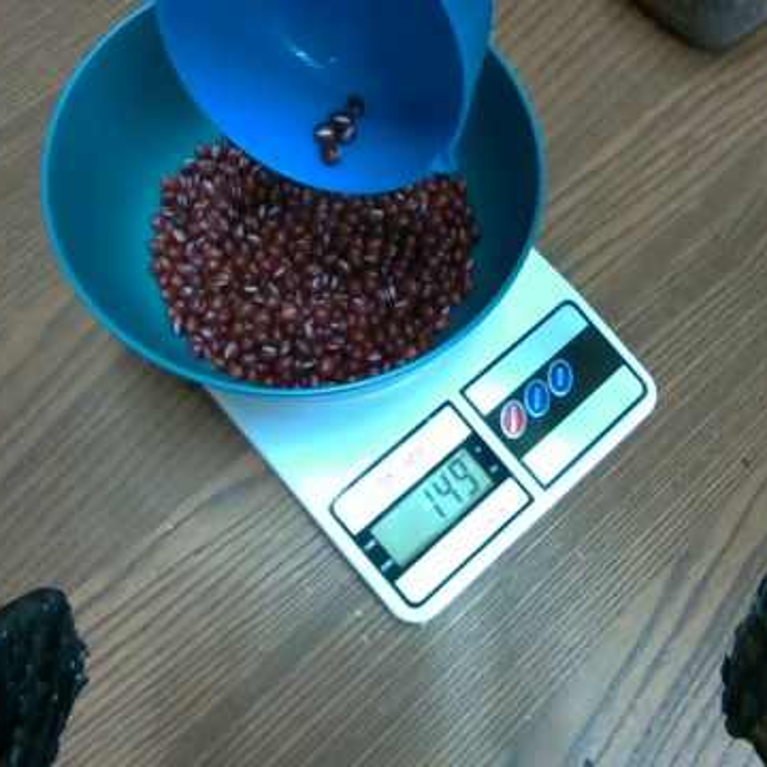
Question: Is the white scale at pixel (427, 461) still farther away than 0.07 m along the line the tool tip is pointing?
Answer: Yes.

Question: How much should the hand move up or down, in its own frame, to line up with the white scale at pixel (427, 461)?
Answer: Down: 0.083 m.

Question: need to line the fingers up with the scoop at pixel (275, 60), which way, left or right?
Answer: Left.

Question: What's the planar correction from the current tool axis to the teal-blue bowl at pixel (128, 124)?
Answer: Left: 0.110 m, up: 0.046 m.

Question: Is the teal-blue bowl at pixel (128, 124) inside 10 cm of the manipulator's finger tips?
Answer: No.

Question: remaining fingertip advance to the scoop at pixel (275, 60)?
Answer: 0.158 m.

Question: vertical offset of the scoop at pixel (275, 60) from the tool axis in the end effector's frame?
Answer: Up: 0.069 m.

